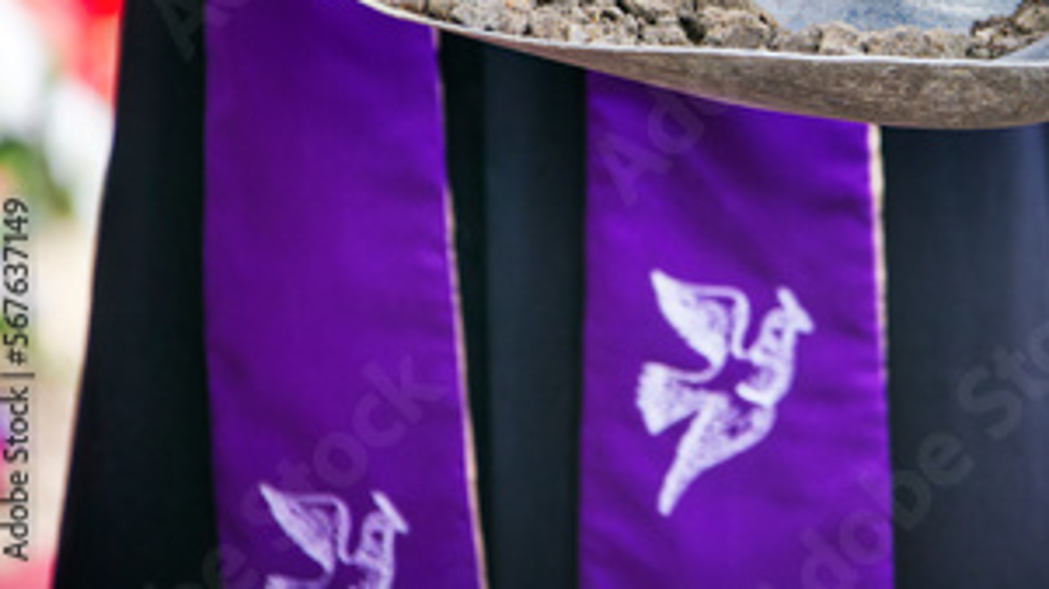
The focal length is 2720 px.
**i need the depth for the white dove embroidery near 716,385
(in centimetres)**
127.0 cm

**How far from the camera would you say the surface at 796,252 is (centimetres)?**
126.5 cm

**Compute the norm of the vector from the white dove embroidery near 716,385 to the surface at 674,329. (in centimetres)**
3.5 cm

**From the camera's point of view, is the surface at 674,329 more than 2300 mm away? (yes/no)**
no

